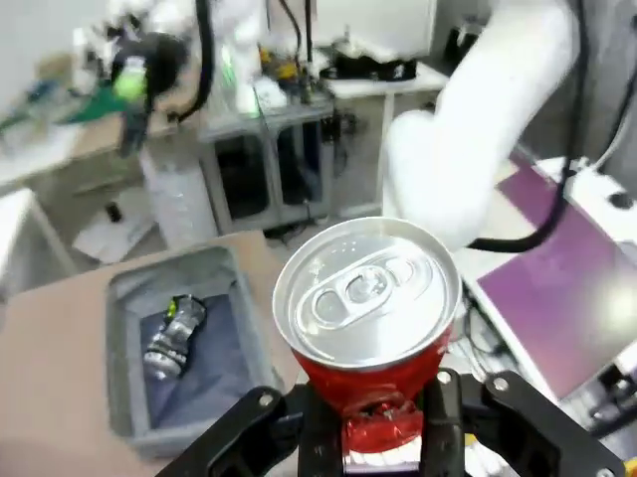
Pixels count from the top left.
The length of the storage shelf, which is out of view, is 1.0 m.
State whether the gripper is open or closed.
The gripper is closed around an object.

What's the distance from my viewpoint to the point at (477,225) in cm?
42.1 cm.

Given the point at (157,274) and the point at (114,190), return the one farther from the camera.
The point at (114,190).

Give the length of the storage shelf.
The storage shelf is 1.0 m long.

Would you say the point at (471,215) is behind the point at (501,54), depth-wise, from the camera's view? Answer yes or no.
Yes.

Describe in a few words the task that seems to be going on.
Sorting cans into a bin

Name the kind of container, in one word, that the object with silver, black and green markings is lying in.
Bin

